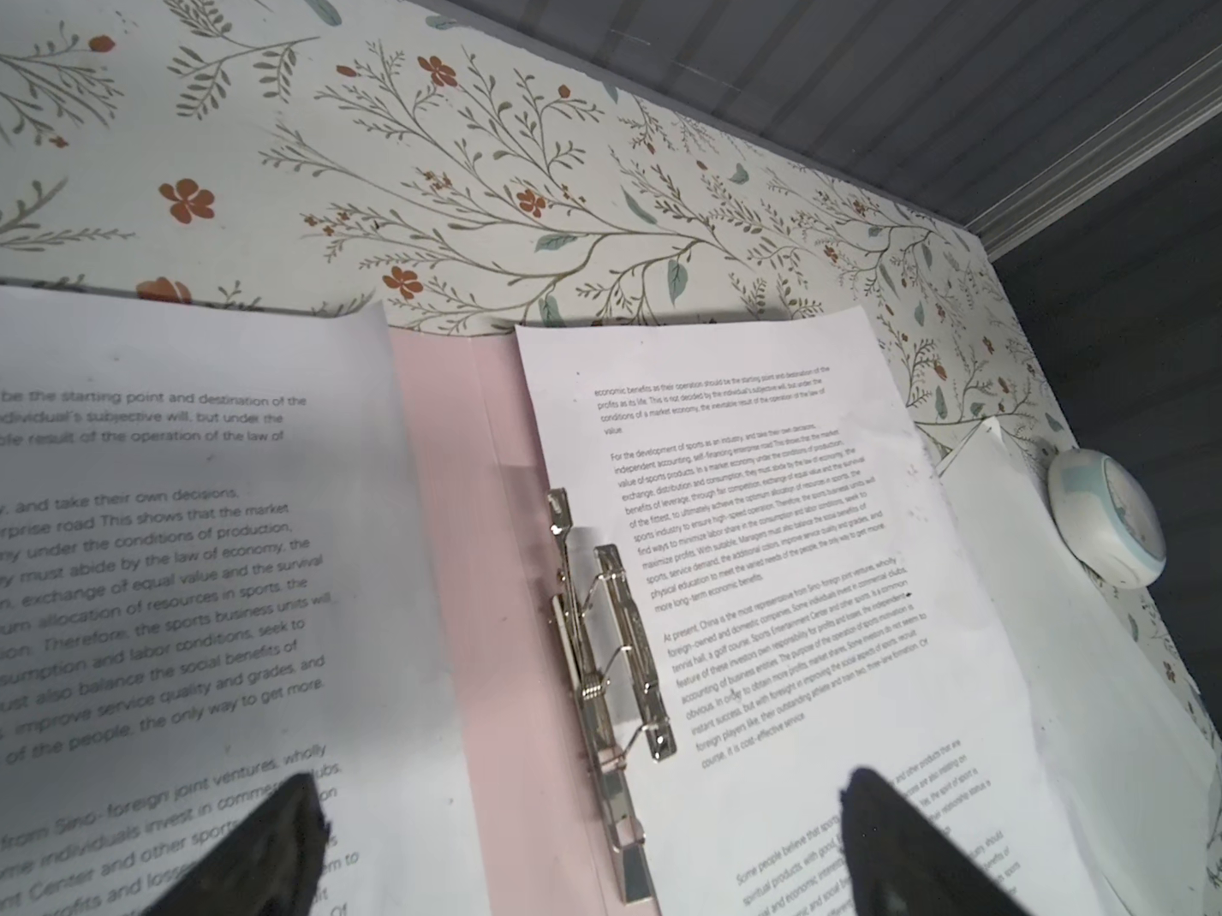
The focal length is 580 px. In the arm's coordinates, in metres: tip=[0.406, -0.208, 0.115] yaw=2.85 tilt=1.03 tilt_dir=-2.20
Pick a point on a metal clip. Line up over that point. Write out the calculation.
Metal clip: pixel (619, 669)
Where the gripper would land: (418, 805)
Error right in the image ≈ 0.069 m
Error up in the image ≈ 0.041 m
Image right, in the arm's axes = (cos(yaw), sin(yaw)) = (cos(2.85), sin(2.85)) = (-0.958, 0.287)
Image up, in the arm's axes = (-sin(yaw), cos(yaw)) = (-0.287, -0.958)
Move = error right × image right + error up × image up = 0.069 × (-0.958, 0.287) + 0.041 × (-0.287, -0.958) = (-0.078, -0.019) m
New position = tip + move = (0.406, -0.208) + (-0.078, -0.019) = (0.328, -0.227) m
Length of the move = √((-0.078)² + (-0.019)²) = 0.080 m
Lined up before the move (within 0.02 m)? 0.080 ≥ 0.02, so no
